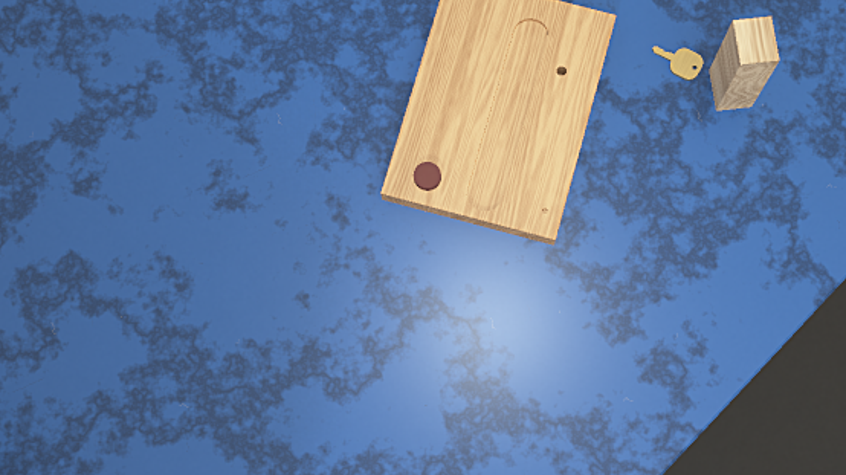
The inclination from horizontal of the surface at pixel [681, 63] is 0°.
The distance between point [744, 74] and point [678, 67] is 86mm.
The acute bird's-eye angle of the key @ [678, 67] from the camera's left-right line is 28°.
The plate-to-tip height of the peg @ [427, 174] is 7mm.
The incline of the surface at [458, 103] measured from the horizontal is 0°.
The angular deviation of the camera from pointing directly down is 16°.
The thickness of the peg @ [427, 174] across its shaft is 22mm.
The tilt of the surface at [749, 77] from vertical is 0°.
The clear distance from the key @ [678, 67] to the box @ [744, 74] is 7mm.
